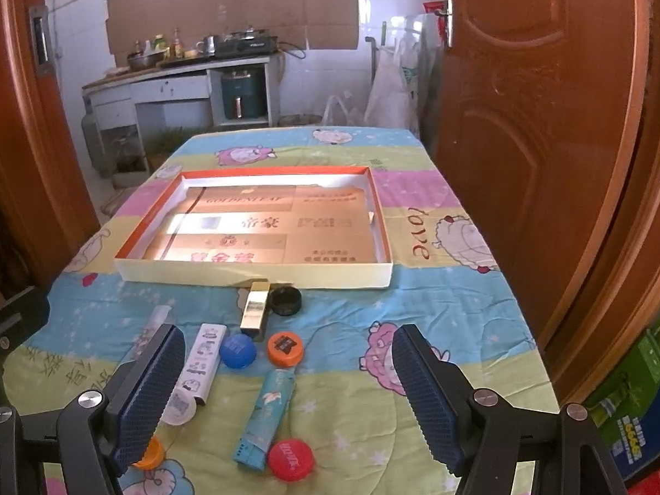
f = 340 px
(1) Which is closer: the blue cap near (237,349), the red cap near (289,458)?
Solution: red cap
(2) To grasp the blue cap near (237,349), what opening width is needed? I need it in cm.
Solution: 3.0
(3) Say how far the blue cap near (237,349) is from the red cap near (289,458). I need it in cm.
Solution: 10.3
